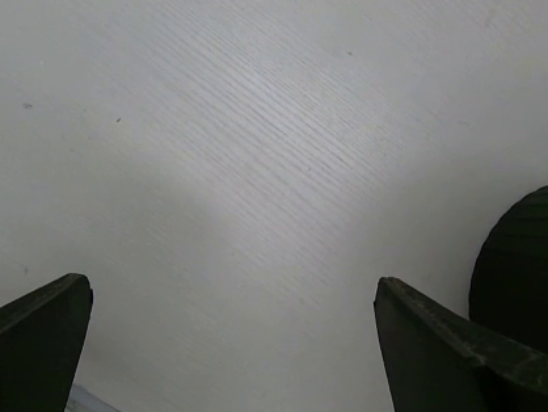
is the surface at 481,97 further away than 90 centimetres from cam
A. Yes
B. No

B. No

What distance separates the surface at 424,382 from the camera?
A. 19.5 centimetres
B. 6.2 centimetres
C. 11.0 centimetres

C. 11.0 centimetres

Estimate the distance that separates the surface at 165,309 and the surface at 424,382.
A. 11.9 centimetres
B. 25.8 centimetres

B. 25.8 centimetres

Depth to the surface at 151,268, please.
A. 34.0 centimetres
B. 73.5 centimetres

A. 34.0 centimetres

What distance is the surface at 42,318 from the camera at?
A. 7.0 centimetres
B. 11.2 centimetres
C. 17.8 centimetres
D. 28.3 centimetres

B. 11.2 centimetres

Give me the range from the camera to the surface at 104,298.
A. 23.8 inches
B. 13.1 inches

B. 13.1 inches

